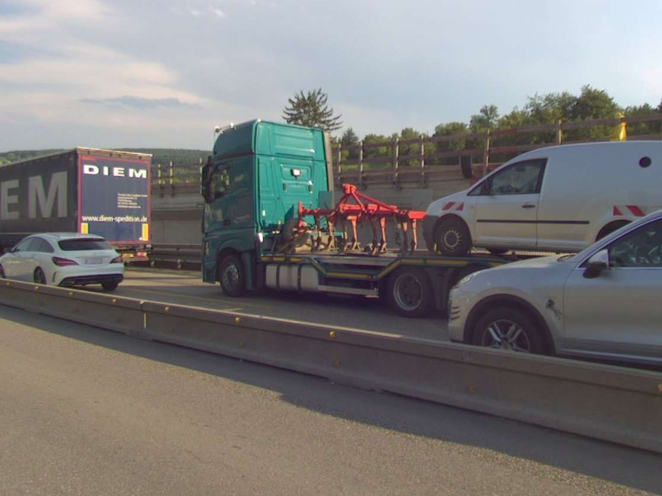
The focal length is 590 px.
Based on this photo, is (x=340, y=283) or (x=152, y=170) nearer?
(x=340, y=283)

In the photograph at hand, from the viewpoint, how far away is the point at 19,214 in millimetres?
22802

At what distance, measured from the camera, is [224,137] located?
13.3 meters

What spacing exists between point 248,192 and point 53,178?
1106 centimetres

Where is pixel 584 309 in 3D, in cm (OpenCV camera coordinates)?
(215, 50, 491)

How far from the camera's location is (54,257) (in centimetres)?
1348

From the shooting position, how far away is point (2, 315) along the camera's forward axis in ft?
36.1

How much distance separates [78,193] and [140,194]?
2.05m

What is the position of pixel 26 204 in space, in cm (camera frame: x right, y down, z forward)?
(-1114, -157, 2221)

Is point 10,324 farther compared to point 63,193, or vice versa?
point 63,193

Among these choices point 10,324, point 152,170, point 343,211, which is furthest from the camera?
point 152,170

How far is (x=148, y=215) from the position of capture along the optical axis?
2041cm

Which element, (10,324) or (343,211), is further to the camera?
(343,211)

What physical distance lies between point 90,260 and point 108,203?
22.2 feet

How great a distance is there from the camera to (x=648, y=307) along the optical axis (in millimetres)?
4593

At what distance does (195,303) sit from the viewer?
1241 centimetres

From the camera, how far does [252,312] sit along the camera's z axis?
427 inches

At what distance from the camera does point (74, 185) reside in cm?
1921

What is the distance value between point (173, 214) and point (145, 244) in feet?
32.9

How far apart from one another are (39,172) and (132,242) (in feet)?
14.9

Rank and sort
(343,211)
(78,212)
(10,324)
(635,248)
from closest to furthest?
(635,248)
(10,324)
(343,211)
(78,212)

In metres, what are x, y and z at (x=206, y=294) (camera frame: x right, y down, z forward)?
(-2.92, 1.07, 14.13)

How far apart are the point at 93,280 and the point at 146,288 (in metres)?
2.65
